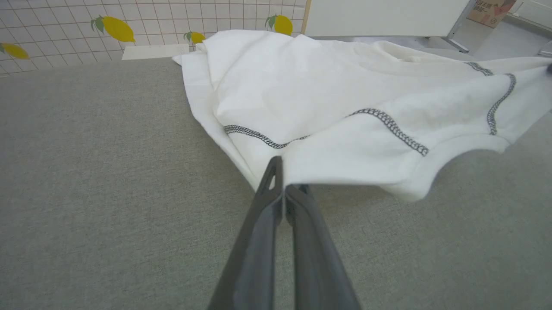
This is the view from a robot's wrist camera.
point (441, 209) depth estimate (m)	0.226
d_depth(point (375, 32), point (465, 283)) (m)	1.042
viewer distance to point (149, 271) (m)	0.163
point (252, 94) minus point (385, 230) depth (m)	0.073
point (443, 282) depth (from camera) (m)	0.186
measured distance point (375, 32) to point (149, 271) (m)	1.485
